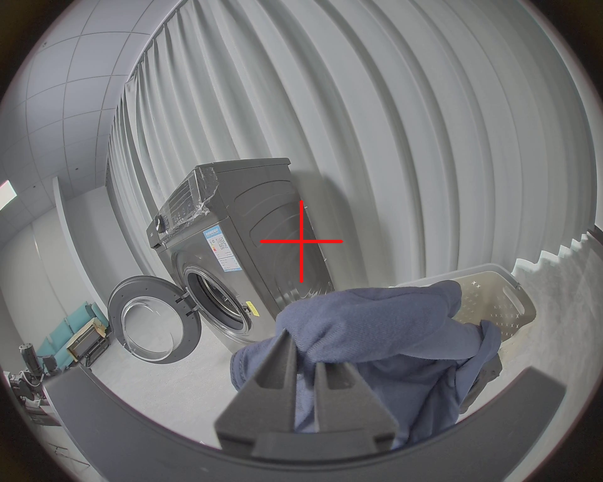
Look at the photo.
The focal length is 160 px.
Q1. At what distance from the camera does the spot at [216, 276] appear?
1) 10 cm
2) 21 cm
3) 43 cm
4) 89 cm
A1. 3) 43 cm

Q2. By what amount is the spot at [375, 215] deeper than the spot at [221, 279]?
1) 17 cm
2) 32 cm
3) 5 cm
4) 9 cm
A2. 2) 32 cm

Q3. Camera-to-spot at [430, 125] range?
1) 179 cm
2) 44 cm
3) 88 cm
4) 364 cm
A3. 2) 44 cm

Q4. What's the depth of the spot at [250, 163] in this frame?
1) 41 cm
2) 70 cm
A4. 1) 41 cm

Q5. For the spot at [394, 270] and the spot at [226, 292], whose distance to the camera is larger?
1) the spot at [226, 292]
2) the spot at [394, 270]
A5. 2) the spot at [394, 270]

